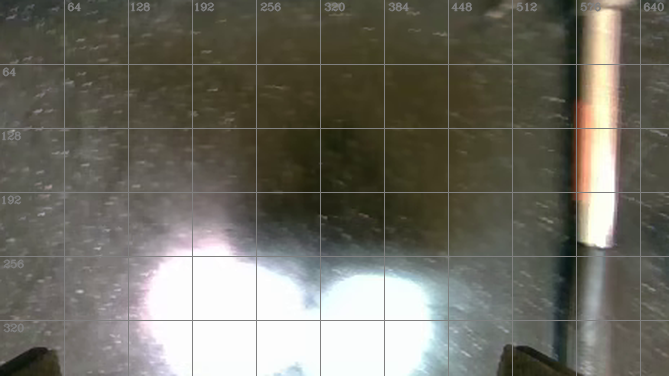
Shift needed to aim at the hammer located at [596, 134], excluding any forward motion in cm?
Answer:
right: 10.9; up: 1.9
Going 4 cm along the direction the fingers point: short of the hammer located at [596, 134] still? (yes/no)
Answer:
yes
